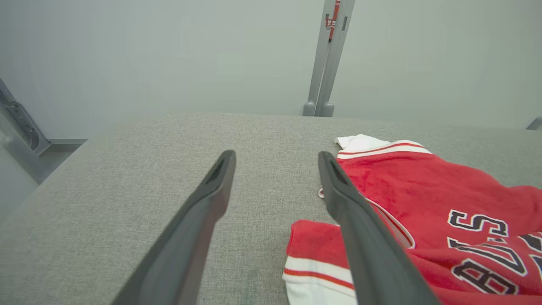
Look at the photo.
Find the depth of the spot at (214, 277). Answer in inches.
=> About 7.0 in.
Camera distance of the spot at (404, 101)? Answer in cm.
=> Depth: 72.8 cm.
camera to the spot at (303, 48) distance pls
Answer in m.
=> Estimated at 0.614 m.
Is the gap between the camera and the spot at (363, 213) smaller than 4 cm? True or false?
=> False
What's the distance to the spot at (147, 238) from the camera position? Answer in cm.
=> Around 20.2 cm.
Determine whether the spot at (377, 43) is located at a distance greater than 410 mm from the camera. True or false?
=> True
